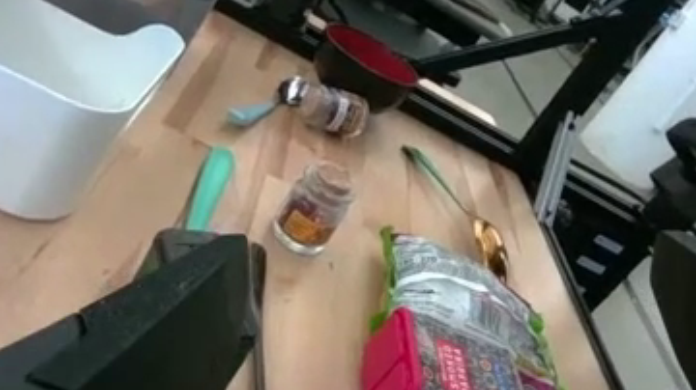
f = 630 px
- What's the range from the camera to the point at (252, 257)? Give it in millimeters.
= 407
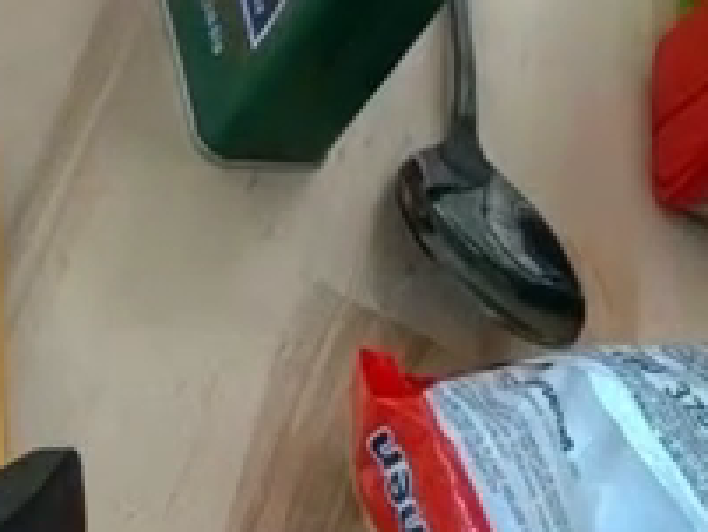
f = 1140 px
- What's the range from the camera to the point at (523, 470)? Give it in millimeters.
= 196
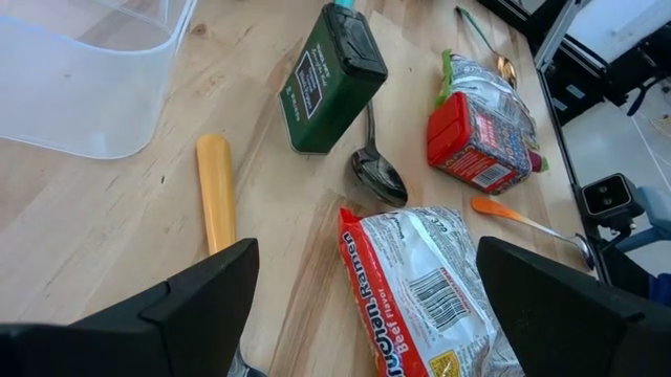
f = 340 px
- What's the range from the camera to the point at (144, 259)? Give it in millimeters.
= 169
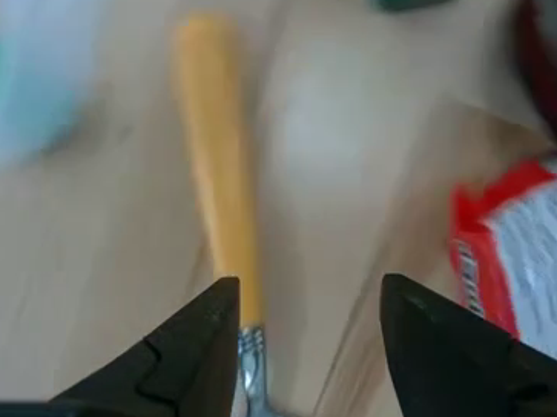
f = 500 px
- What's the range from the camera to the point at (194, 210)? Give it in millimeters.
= 162
